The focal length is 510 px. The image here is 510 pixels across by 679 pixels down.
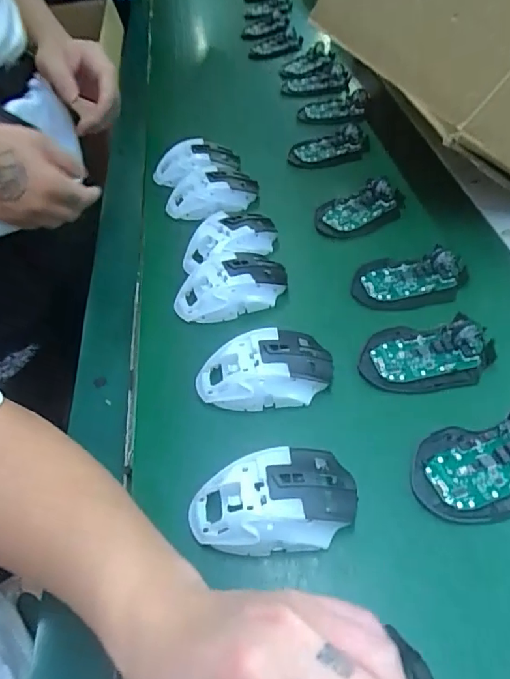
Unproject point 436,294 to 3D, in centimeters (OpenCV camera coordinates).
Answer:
(18.1, -4.5, 51.0)

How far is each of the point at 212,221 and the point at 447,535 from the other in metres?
0.388

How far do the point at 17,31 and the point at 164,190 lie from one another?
0.237 m

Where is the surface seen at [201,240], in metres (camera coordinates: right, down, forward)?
(-0.059, -0.108, 0.560)

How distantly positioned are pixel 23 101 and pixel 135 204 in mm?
197

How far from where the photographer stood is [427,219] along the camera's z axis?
0.634m

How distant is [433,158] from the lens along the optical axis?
0.664 meters

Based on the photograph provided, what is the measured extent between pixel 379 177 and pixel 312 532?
44.0 centimetres

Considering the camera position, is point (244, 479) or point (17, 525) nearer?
point (17, 525)

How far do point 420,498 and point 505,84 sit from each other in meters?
0.367

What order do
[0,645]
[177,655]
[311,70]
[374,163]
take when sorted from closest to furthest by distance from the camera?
1. [177,655]
2. [0,645]
3. [374,163]
4. [311,70]

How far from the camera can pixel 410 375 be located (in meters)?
0.445

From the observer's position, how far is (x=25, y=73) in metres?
0.568

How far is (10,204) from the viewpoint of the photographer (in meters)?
0.487

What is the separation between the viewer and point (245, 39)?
112.2 centimetres

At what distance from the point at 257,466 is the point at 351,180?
43.4 centimetres

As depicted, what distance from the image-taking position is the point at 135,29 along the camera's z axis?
116.5 cm

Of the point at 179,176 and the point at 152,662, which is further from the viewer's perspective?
the point at 179,176

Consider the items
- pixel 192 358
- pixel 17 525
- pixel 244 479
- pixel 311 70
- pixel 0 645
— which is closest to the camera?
pixel 17 525

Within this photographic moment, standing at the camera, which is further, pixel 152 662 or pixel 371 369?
pixel 371 369

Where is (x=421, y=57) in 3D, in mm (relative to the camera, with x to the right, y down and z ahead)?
(162, -275, 498)

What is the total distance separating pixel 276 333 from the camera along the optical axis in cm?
44.6

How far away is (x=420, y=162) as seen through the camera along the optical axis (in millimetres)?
687
